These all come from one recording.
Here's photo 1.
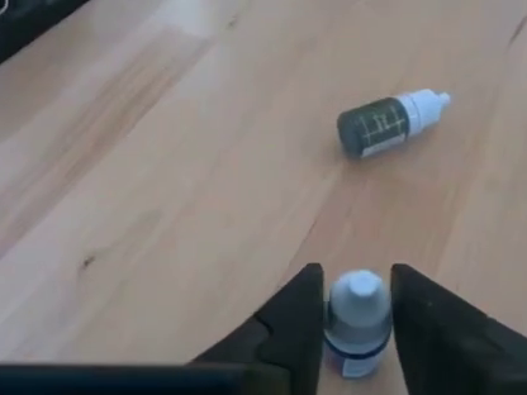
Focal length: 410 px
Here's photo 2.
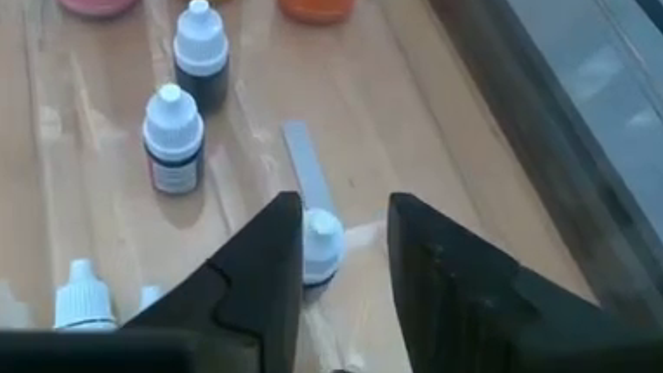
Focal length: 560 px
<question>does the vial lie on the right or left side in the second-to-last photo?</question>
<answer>Right</answer>
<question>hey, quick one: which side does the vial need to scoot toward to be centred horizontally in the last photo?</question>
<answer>Right</answer>
